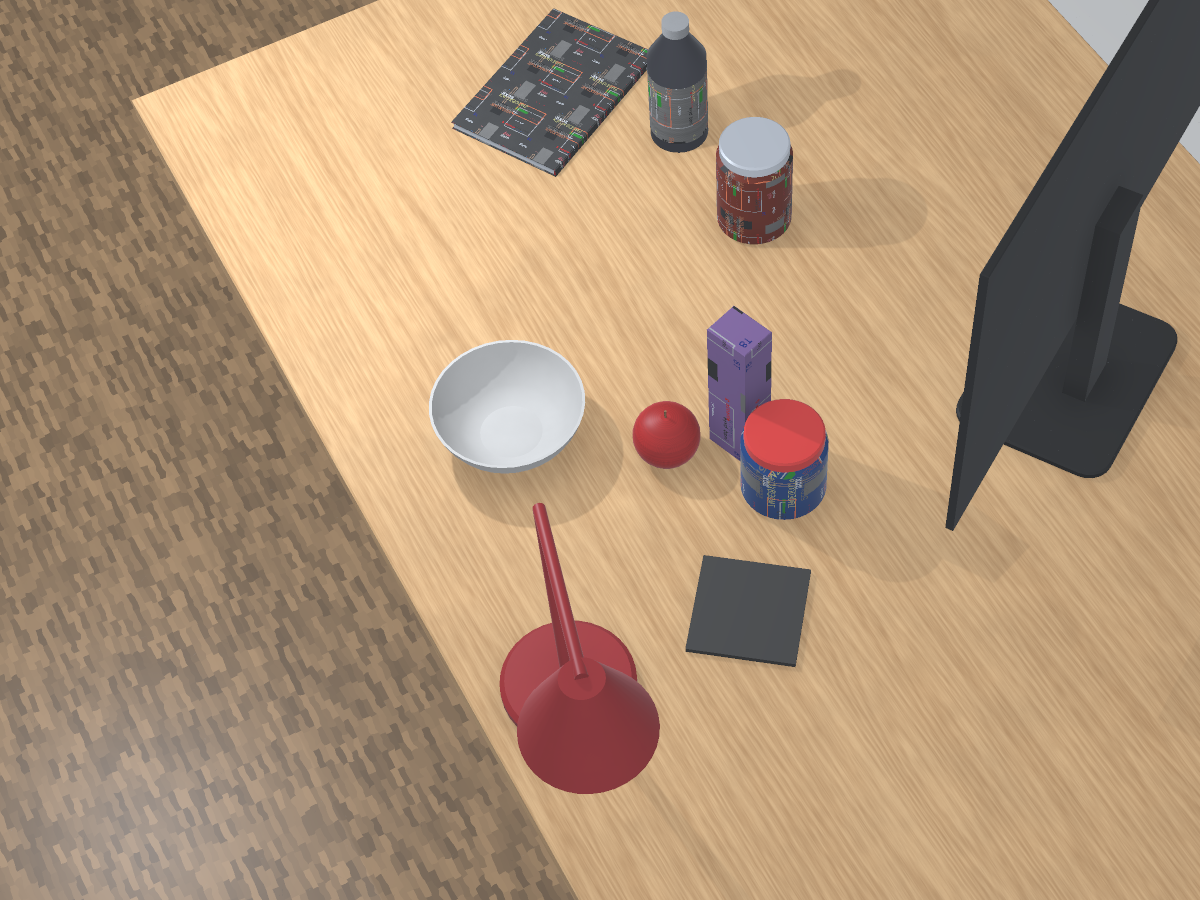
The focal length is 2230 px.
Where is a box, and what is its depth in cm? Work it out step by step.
Location: (736, 375)
Endpoints: (708, 383), (770, 383)
Apparent size = 770 − 708 = 62 px
True size ≈ 6.2 cm
Distance = focal length × true size ÷ apparent size = 2230 × 6.2 ÷ 62 = 223.0 cm
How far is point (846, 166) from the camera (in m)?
2.523
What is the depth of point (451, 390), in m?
2.335
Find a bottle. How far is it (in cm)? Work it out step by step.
Location: (677, 87)
Endpoints: (648, 83), (706, 81)
Apparent size = √((706 − 648)² + (83 − 81)²) = 58 px
True size ≈ 6.4 cm
Distance = focal length × true size ÷ apparent size = 2230 × 6.4 ÷ 58 = 246.1 cm
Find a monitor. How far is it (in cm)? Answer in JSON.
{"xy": [1079, 274], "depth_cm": 213.7}
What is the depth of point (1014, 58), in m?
2.601
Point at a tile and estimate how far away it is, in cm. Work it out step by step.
Location: (748, 611)
Endpoints: (694, 602), (802, 618)
Apparent size = √((802 − 694)² + (618 − 602)²) = 109 px
True size ≈ 10.7 cm
Distance = focal length × true size ÷ apparent size = 2230 × 10.7 ÷ 109 = 218.9 cm
